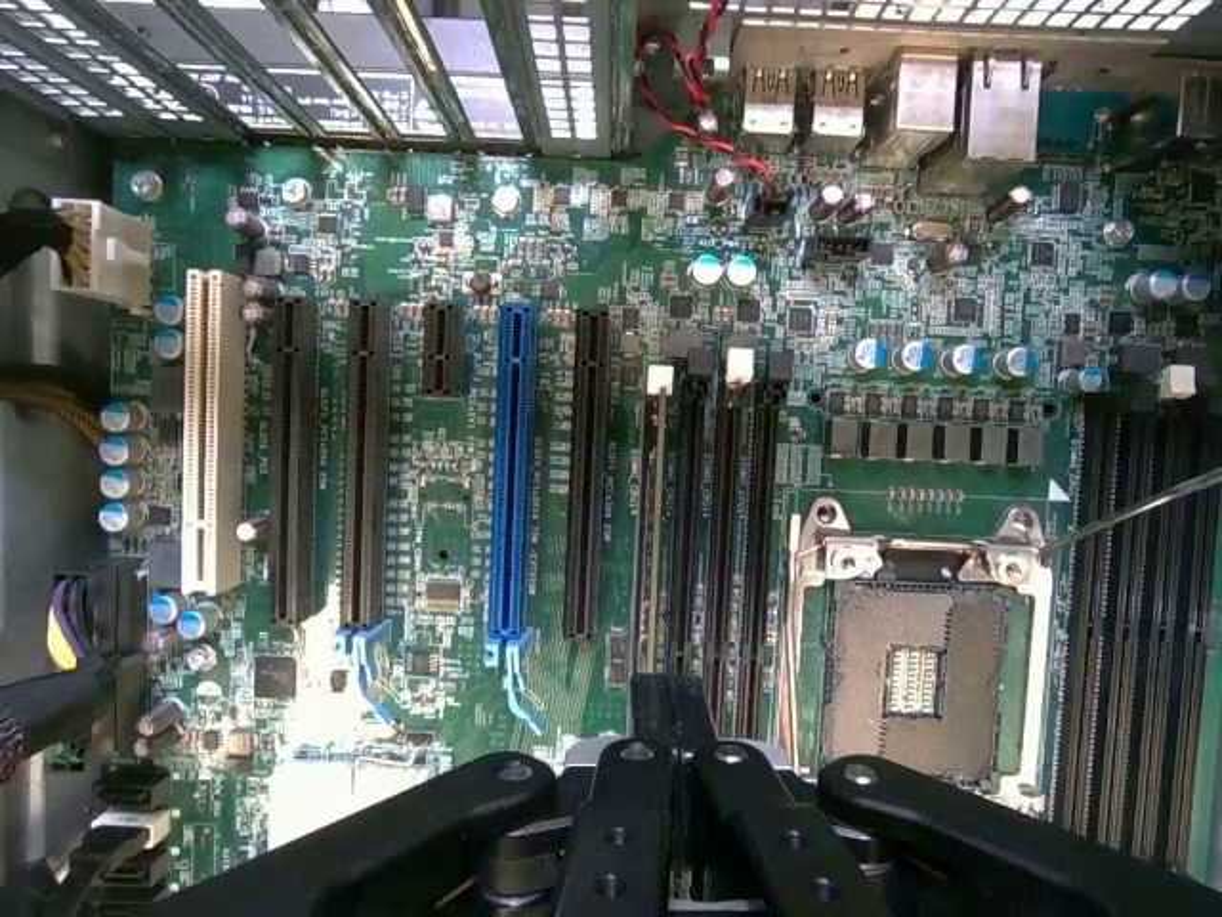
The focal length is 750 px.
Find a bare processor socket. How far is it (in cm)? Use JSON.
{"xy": [917, 669], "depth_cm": 21.3}
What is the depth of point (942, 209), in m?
0.208
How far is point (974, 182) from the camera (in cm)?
19.7
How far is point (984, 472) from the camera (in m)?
0.211
